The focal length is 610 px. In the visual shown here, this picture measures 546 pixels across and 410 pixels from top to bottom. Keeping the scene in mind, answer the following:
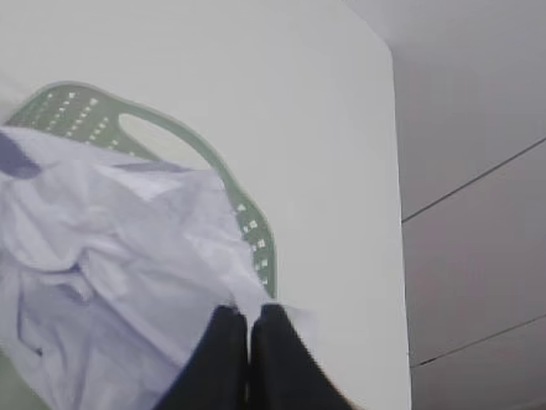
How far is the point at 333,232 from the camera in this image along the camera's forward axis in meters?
0.54

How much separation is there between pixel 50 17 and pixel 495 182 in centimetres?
79.0

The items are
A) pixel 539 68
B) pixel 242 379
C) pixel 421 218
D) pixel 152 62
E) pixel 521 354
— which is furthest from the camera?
pixel 521 354

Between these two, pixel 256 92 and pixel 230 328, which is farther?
pixel 256 92

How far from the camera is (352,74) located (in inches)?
28.97

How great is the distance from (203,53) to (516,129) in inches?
22.98

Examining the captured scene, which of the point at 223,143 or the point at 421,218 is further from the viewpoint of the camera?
the point at 421,218

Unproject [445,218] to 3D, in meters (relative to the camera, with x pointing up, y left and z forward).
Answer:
(-0.024, -0.304, 1.089)

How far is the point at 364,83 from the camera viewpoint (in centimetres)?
74.9

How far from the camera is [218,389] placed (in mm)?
86

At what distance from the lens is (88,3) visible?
18.52 inches

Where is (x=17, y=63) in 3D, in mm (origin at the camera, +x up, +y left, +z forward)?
(92, 166, 390)

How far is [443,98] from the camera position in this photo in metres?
0.92

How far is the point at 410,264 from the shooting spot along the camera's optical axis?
1194 mm

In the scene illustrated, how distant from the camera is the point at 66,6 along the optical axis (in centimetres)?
45.0

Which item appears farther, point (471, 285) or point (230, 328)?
point (471, 285)

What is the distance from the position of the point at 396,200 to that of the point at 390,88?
208 mm

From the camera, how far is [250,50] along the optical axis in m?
0.60

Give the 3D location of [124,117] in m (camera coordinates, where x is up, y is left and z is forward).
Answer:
(0.051, 0.086, 0.348)

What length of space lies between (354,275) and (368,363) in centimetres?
7.9

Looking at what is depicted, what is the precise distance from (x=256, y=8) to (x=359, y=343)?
37.7 centimetres

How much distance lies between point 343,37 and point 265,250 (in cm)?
51.9

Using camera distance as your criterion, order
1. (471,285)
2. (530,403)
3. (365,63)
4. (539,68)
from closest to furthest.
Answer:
(365,63) → (539,68) → (471,285) → (530,403)
